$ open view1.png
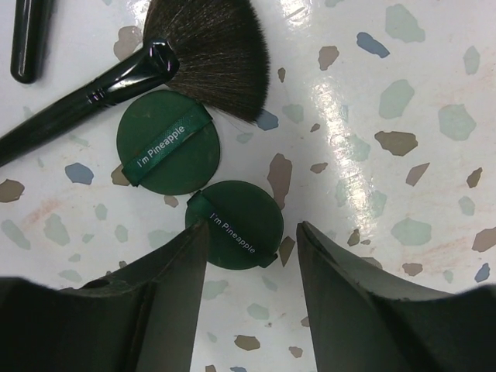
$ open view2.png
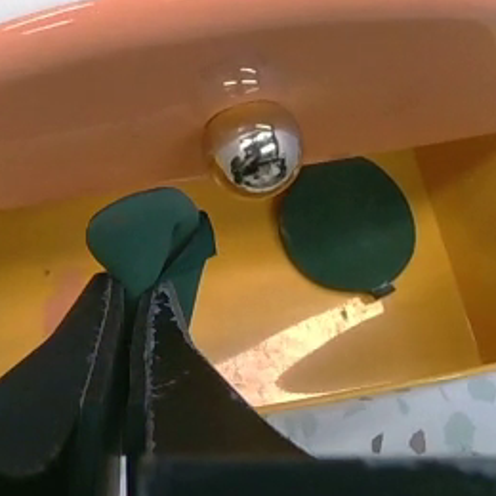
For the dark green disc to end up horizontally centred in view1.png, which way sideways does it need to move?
right

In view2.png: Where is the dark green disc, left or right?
right

